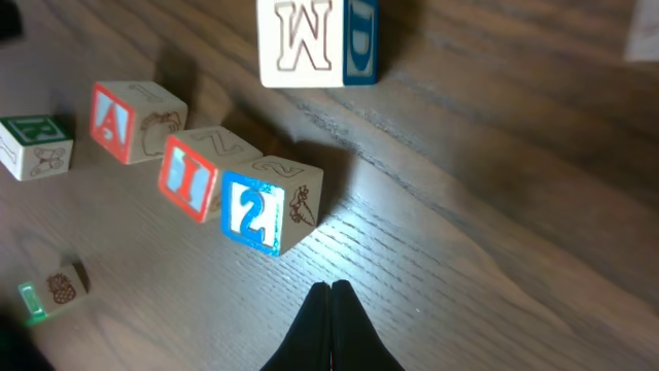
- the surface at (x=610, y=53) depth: 92 mm
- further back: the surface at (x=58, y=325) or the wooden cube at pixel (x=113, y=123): the surface at (x=58, y=325)
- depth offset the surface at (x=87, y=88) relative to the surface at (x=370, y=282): 59 mm
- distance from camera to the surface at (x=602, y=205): 102 mm
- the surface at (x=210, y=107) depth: 164 mm
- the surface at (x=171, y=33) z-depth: 164 mm
